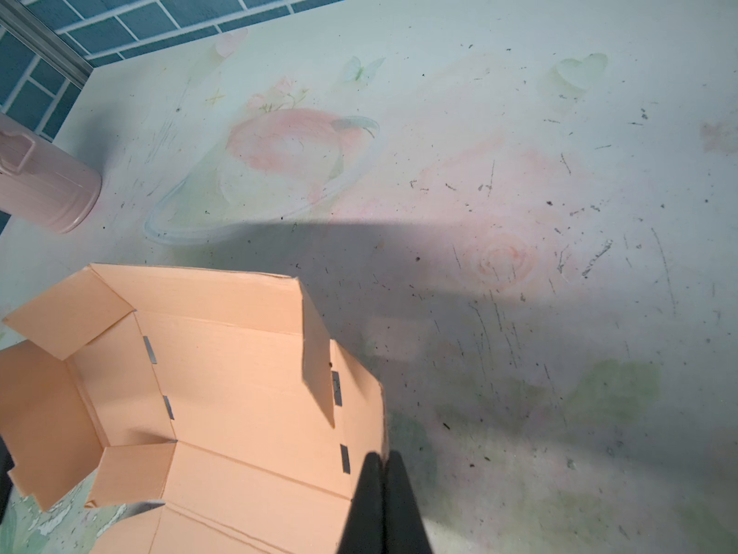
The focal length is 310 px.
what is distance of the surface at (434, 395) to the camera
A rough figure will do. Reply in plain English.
The surface at (434, 395) appears at a camera distance of 19 centimeters.

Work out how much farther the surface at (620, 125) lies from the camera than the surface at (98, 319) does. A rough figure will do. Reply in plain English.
The range offset of the surface at (620, 125) beyond the surface at (98, 319) is 4 centimeters.

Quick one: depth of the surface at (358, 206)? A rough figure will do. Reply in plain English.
The surface at (358, 206) lies at roughly 27 centimeters from the camera.

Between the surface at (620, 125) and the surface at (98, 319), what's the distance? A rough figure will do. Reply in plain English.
The Euclidean distance from the surface at (620, 125) to the surface at (98, 319) measures 36 centimeters.

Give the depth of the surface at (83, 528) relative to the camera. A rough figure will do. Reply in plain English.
The camera is separated from the surface at (83, 528) by 25 centimeters.

